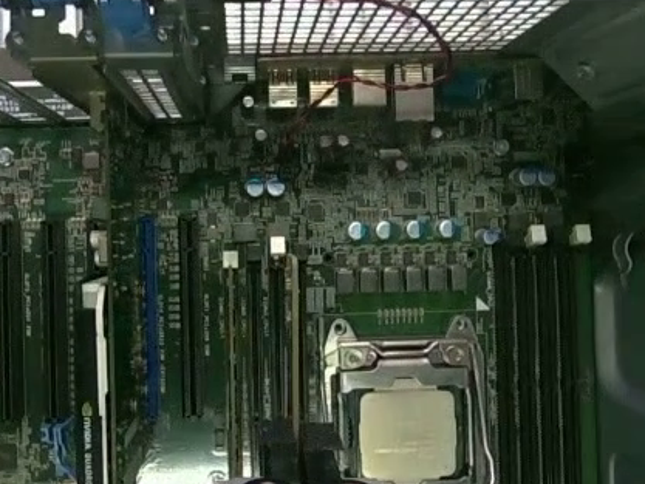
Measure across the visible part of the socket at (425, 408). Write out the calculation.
Actual size ≈ 7.2 cm
Endpoints: (327, 418), (484, 403)
Size in pixels = √((484 - 327)² + (418 - 403)²) = 158 px
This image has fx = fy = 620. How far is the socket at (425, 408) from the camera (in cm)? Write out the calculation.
Distance = focal length · actual size / size in pixels = 620 · 7.2 / 158 = 28.3 cm
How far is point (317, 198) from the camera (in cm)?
28.3
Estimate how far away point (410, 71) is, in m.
0.256
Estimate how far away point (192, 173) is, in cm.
28.2
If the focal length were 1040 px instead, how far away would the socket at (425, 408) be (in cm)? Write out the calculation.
Distance = focal length · actual size / size in pixels = 1040 · 7.2 / 158 = 47.4 cm
